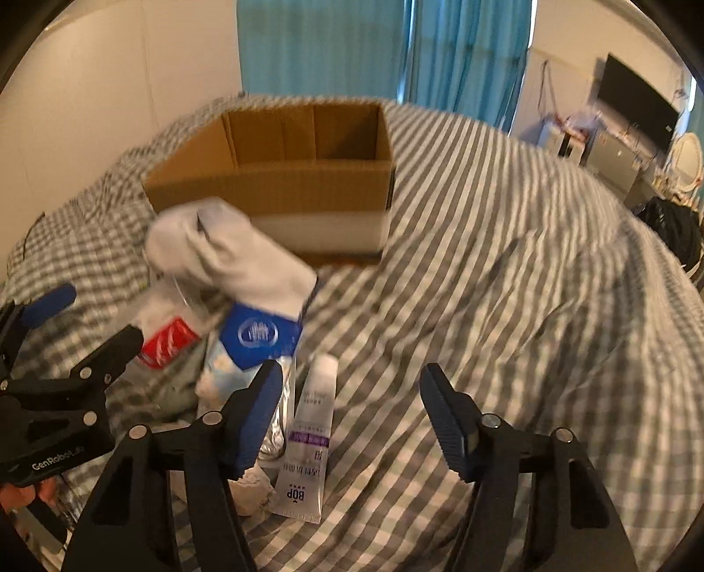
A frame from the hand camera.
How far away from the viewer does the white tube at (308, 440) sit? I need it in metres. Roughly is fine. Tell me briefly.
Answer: The depth is 0.15 m.
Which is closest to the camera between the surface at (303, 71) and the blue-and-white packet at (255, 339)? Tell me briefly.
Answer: The blue-and-white packet at (255, 339) sits closer.
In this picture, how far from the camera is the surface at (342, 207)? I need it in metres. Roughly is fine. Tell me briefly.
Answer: It's 0.20 m away.
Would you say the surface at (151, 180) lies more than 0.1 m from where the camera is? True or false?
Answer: true
